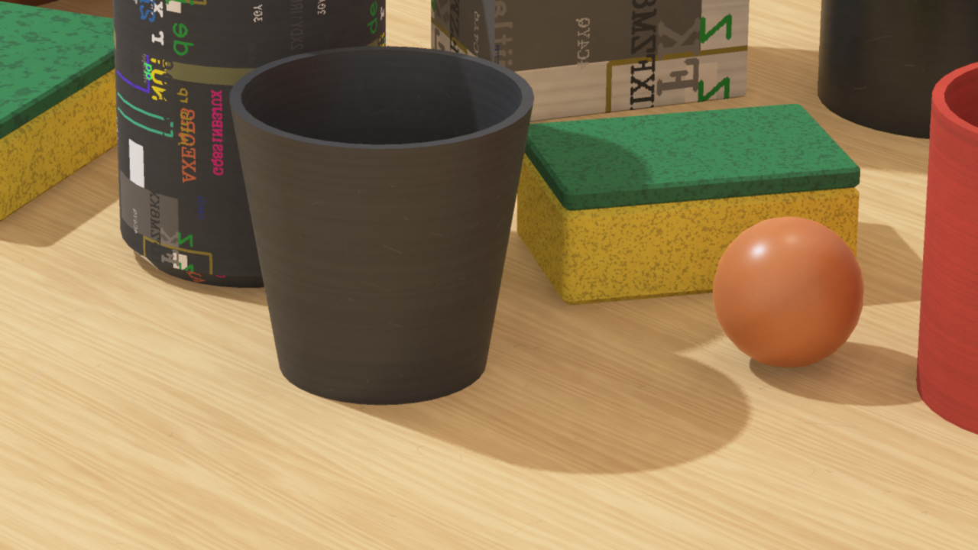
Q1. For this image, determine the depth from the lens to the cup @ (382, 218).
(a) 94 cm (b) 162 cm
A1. (a) 94 cm

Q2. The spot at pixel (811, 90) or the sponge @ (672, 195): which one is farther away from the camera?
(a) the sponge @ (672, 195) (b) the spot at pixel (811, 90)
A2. (b) the spot at pixel (811, 90)

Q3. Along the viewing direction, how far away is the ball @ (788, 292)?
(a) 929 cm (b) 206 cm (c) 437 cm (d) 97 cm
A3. (d) 97 cm

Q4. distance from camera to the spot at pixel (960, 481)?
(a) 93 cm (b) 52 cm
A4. (a) 93 cm

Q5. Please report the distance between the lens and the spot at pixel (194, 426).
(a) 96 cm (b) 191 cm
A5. (a) 96 cm

